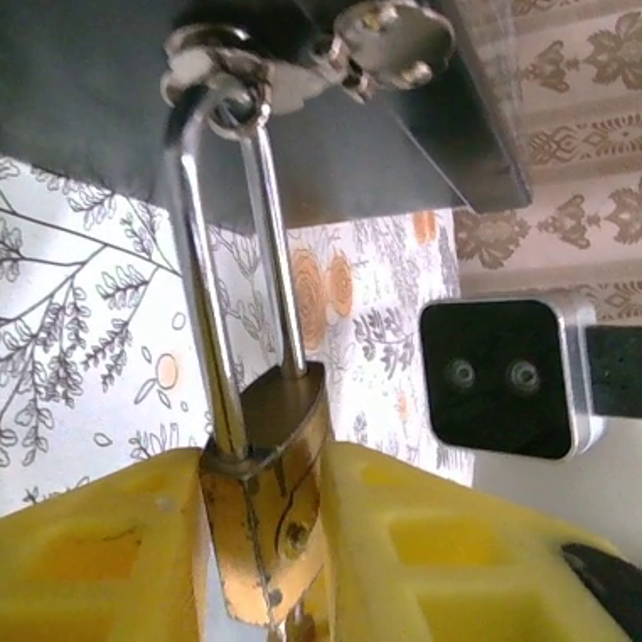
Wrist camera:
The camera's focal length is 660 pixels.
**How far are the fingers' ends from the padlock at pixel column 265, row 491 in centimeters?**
1.0

